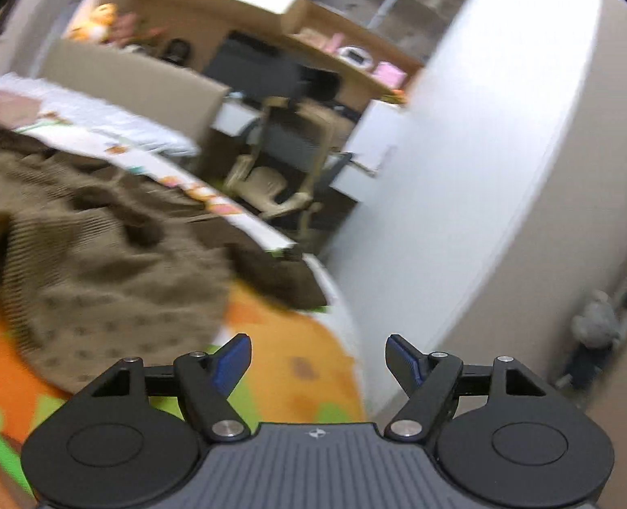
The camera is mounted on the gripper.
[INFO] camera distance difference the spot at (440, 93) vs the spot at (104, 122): 36 centimetres.
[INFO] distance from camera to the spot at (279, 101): 121 centimetres.
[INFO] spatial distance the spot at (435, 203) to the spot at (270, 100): 90 centimetres.
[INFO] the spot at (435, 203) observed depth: 87 centimetres.
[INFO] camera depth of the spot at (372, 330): 88 centimetres.
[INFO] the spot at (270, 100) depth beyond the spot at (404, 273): 41 centimetres.
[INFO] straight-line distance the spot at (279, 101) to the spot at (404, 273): 91 centimetres.
